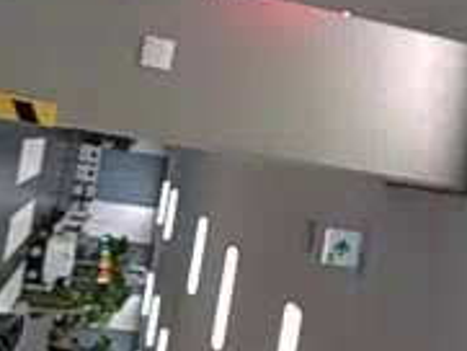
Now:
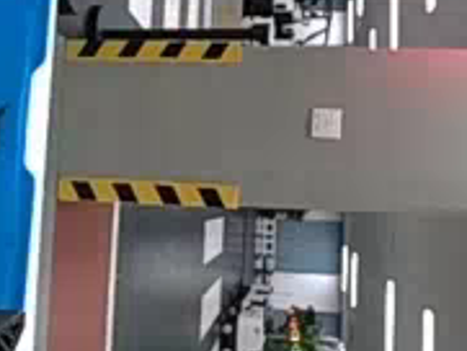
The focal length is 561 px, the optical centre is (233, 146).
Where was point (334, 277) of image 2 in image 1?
[151, 210]
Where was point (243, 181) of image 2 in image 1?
[62, 101]
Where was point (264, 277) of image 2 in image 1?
[81, 204]
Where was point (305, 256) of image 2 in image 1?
[126, 187]
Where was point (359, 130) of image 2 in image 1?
[189, 65]
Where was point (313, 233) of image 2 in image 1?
[137, 165]
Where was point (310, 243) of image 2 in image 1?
[133, 175]
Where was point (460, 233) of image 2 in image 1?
[272, 179]
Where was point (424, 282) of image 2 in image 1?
[233, 221]
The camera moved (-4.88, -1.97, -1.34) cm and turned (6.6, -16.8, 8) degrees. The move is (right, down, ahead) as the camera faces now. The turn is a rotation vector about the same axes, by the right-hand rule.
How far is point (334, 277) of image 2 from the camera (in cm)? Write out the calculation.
Match in image 1: (151, 210)
Lens distortion: small
Corrected for the turn = (151, 210) rotated by (-6.6, 16.8, -8) degrees = (331, 277)
Parallax in x = 331 - 334 = -3 px, too small to triangulate
Depth by eye ≈ 801.1 cm
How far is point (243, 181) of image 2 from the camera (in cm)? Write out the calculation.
Match in image 1: (62, 101)
Lens distortion: small
Corrected for the turn = (62, 101) rotated by (-6.6, 16.8, -8) degrees = (231, 178)
Parallax in x = 231 - 243 = -12 px
Pixels from centre = 231 - 233 = -2 px
Depth = (focal length · move right - pixels from centre · move ahead) / parallax = (561 · (-4.88) - (-2) · (-1.34)) / (-12) = (-2737.68 - 2.68) / (-12) = -2740.36 / (-12) = 228.4 cm
